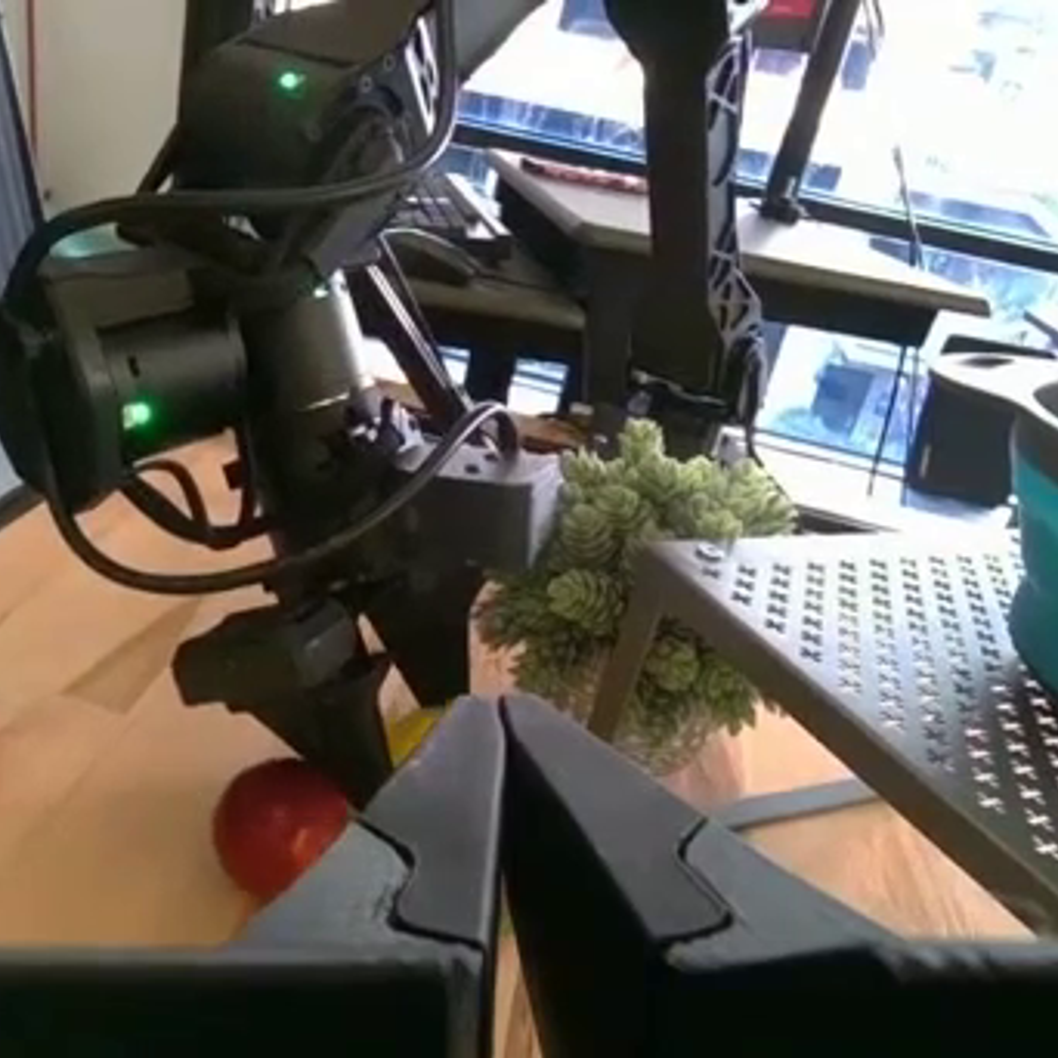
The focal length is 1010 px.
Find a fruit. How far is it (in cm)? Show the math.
Position in the image: (283, 805)
Endpoints: (226, 868), (320, 774)
Span in the image = √((320 − 226)² + (868 − 774)²) = 133 px
True span ≈ 4.4 cm
Depth = focal length × true span / span in the image = 1010 × 4.4 / 133 = 33.4 cm
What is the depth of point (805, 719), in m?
0.28
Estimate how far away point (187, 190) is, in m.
0.33
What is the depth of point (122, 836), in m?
0.36
